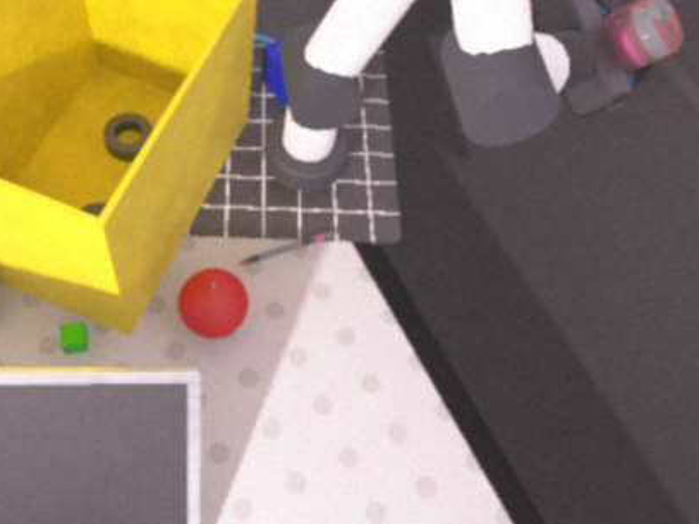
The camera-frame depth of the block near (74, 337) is 69 centimeters.
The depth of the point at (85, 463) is 56 centimeters.
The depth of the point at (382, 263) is 159 centimeters.
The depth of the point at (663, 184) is 85 centimeters.
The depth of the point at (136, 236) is 62 centimeters.
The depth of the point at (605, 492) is 118 centimeters.
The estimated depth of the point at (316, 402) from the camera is 73 centimeters.
